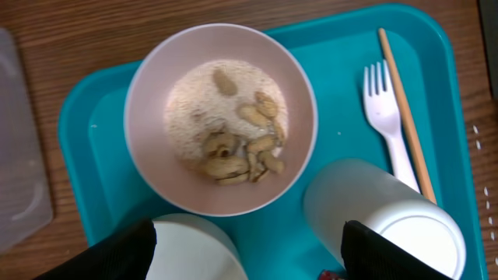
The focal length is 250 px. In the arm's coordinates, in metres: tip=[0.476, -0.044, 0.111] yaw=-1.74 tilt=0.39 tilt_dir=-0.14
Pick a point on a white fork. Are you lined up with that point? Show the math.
White fork: pixel (379, 98)
Spot straight below the gripper: (249, 178)
Gap right in the picture ≈ 0.100 m
Gap up in the picture ≈ 0.062 m
Picture right, in the arm's axes = (cos(yaw), sin(yaw)) = (cos(-1.74), sin(-1.74)) = (-0.168, -0.986)
Picture up, in the arm's axes = (-sin(yaw), cos(yaw)) = (0.986, -0.168)
Move = gap right × picture right + gap up × picture up = 0.100 × (-0.168, -0.986) + 0.062 × (0.986, -0.168) = (0.044, -0.109) m
New position = tip + move = (0.476, -0.044) + (0.044, -0.109) = (0.520, -0.153) m
Length of the move = √(0.044² + (-0.109)²) = 0.118 m
Lined up (within 0.02 m)? 0.118 ≥ 0.02, so no
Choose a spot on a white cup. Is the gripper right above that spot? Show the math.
White cup: pixel (356, 193)
Spot straight below the gripper: (249, 178)
Gap right in the picture ≈ 0.065 m
Gap up in the picture ≈ -0.001 m
Picture right, in the arm's axes = (cos(yaw), sin(yaw)) = (cos(-1.74), sin(-1.74)) = (-0.168, -0.986)
Picture up, in the arm's axes = (-sin(yaw), cos(yaw)) = (0.986, -0.168)
Move = gap right × picture right + gap up × picture up = 0.065 × (-0.168, -0.986) + (-0.001) × (0.986, -0.168) = (-0.012, -0.064) m
New position = tip + move = (0.476, -0.044) + (-0.012, -0.064) = (0.464, -0.108) m
Length of the move = √((-0.012)² + (-0.064)²) = 0.065 m
Lined up (within 0.02 m)? 0.065 ≥ 0.02, so no
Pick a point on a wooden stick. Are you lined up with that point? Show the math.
Wooden stick: pixel (407, 119)
Spot straight below the gripper: (249, 178)
Gap right in the picture ≈ 0.122 m
Gap up in the picture ≈ 0.045 m
Picture right, in the arm's axes = (cos(yaw), sin(yaw)) = (cos(-1.74), sin(-1.74)) = (-0.168, -0.986)
Picture up, in the arm's axes = (-sin(yaw), cos(yaw)) = (0.986, -0.168)
Move = gap right × picture right + gap up × picture up = 0.122 × (-0.168, -0.986) + 0.045 × (0.986, -0.168) = (0.024, -0.128) m
New position = tip + move = (0.476, -0.044) + (0.024, -0.128) = (0.500, -0.172) m
Length of the move = √(0.024² + (-0.128)²) = 0.130 m
Lined up (within 0.02 m)? 0.130 ≥ 0.02, so no
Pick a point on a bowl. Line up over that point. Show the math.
Bowl: pixel (206, 43)
Spot straight below the gripper: (249, 178)
Gap right in the picture ≈ -0.029 m
Gap up in the picture ≈ 0.092 m
Picture right, in the arm's axes = (cos(yaw), sin(yaw)) = (cos(-1.74), sin(-1.74)) = (-0.168, -0.986)
Picture up, in the arm's axes = (-sin(yaw), cos(yaw)) = (0.986, -0.168)
Move = gap right × picture right + gap up × picture up = -0.029 × (-0.168, -0.986) + 0.092 × (0.986, -0.168) = (0.096, 0.013) m
New position = tip + move = (0.476, -0.044) + (0.096, 0.013) = (0.572, -0.031) m
Length of the move = √(0.096² + 0.013²) = 0.097 m
Lined up to begin with (within 0.02 m)? 0.097 ≥ 0.02, so no
